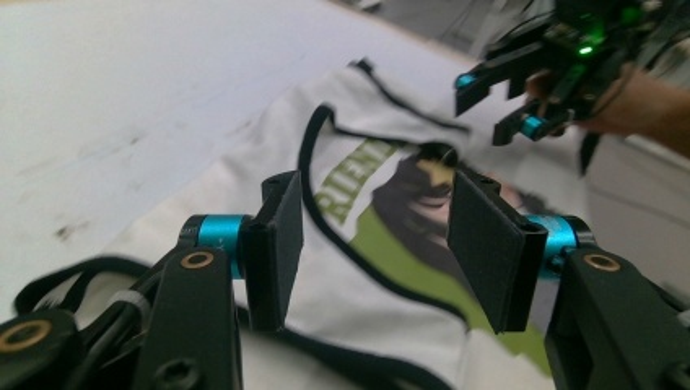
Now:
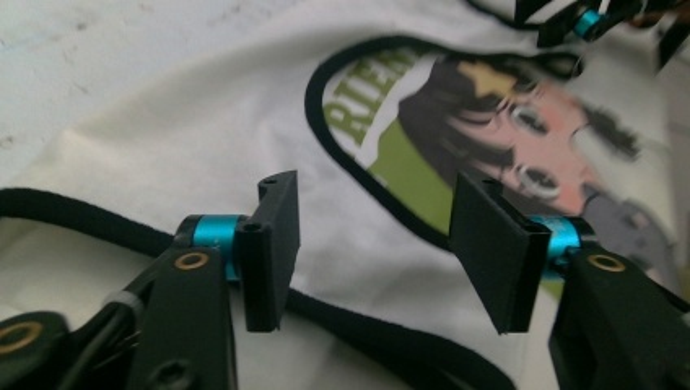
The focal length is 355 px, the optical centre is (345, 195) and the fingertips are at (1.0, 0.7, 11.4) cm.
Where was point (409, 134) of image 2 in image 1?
[380, 216]
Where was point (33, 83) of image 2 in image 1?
[101, 183]
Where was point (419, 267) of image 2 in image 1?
[388, 313]
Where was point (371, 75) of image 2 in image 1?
[350, 171]
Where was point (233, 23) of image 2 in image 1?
[244, 134]
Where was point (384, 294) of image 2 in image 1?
[361, 333]
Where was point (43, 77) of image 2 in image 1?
[108, 178]
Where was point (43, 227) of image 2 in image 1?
[118, 280]
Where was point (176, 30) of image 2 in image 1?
[202, 141]
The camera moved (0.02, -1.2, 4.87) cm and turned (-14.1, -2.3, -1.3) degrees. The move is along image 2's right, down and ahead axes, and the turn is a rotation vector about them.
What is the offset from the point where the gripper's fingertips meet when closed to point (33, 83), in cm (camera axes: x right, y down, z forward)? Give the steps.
In image 1: (101, 183)
Lens distortion: small
Without the rotation = (101, 183) rotated by (14.1, 2.3, 1.3) degrees = (113, 89)
Disparity in x = 113 - 33 = 80 px
Pixels from centre = 113 - 345 = -232 px
Depth = (focal length × move right - pixels from centre × move ahead) / disparity = (355 × 0.02 - (-232) × 4.87) / 80 = (7.1 - (-1129.84)) / 80 = 1136.94 / 80 = 14.2 cm
Right of the camera = (x - centre x) × depth / focal length = (33 - 345) × 14.2 / 355 = -12.5 cm
Down from the camera = (y - centre y) × depth / focal length = (83 - 195) × 14.2 / 355 = -4.5 cm
From the fingertips = (right, down, depth) - fingertips = (-12.5, -4.5, 14.2) - (1.0, 0.7, 11.4) = (-13.5, -5.2, 2.8) cm
Would the fingertips close on that exact spot? no
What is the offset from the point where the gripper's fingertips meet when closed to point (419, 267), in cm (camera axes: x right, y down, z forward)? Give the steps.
In image 1: (388, 313)
Lens distortion: small
Without the rotation = (388, 313) rotated by (14.1, 2.3, 1.3) degrees = (399, 223)
Disparity in y = 223 - 267 = -44 px
Pixels from centre = 223 - 195 = 28 px
Depth = (focal length × move down - pixels from centre × move ahead) / disparity = (355 × (-1.2) - 28 × 4.87) / (-44) = (-426 - 136.36) / (-44) = -562.36 / (-44) = 12.8 cm
Right of the camera = (x - centre x) × depth / focal length = (419 - 345) × 12.8 / 355 = 2.7 cm
Down from the camera = (y - centre y) × depth / focal length = (267 - 195) × 12.8 / 355 = 2.6 cm
From the fingertips = (right, down, depth) - fingertips = (2.7, 2.6, 12.8) - (1.0, 0.7, 11.4) = (1.7, 1.9, 1.4) cm
Would the fingertips close on that exact spot? no
